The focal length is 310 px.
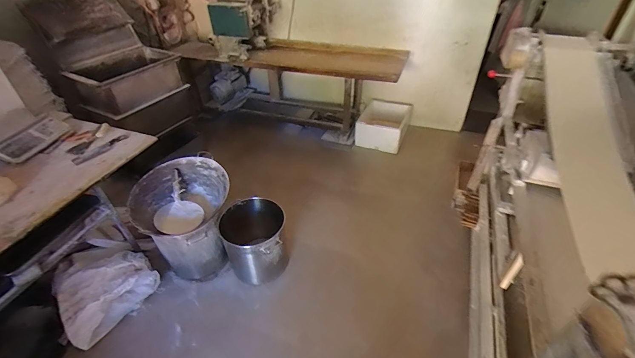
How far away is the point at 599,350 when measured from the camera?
425 millimetres

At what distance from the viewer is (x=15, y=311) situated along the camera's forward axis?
138.2cm

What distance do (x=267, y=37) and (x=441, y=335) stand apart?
8.098ft

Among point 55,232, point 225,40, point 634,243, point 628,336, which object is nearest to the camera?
point 628,336

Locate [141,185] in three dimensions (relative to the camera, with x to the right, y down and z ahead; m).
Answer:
(-0.937, 0.033, 1.671)

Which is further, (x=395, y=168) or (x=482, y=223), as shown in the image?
(x=395, y=168)

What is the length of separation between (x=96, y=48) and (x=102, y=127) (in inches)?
39.74

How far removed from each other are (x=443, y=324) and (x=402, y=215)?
0.68 m

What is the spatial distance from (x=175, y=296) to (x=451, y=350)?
1398 mm

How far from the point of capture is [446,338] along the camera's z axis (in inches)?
59.64

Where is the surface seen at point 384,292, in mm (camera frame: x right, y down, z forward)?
(371, 632, 1747)

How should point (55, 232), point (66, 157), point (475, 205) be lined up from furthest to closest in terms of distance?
point (475, 205)
point (66, 157)
point (55, 232)

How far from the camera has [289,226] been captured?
198.7cm

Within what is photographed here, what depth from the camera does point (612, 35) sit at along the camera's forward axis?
2.06 meters

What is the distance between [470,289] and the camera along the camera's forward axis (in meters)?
1.58

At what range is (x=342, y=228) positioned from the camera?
2.01 m

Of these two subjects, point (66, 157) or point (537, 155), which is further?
point (66, 157)

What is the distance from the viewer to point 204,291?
1.71 m

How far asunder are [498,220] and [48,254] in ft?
6.64

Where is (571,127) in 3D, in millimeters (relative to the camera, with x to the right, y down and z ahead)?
(943, -192, 1164)

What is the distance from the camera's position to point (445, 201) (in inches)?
81.89

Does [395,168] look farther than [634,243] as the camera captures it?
Yes

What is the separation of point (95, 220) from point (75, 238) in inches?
4.15
